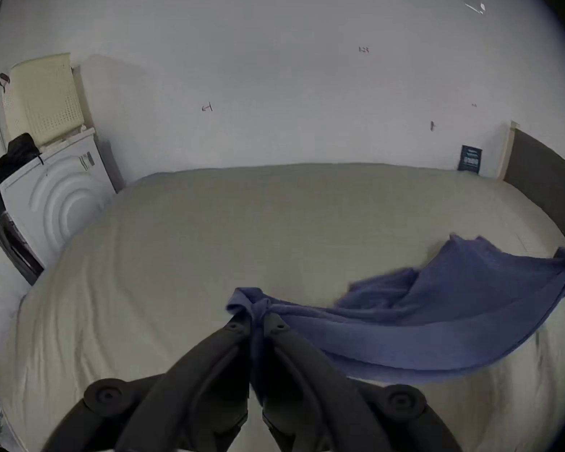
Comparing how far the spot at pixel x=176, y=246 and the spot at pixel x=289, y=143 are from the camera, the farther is the spot at pixel x=289, y=143.
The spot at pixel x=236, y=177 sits 0.716 m from the camera.
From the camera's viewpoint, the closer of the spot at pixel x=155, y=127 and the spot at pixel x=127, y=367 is the spot at pixel x=127, y=367.
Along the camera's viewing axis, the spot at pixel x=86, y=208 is 0.622 m out.
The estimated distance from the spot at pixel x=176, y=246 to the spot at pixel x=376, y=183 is 0.606 m.
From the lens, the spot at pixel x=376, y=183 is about 0.615 m away.
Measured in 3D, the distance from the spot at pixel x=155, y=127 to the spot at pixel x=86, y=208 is 0.495 m.
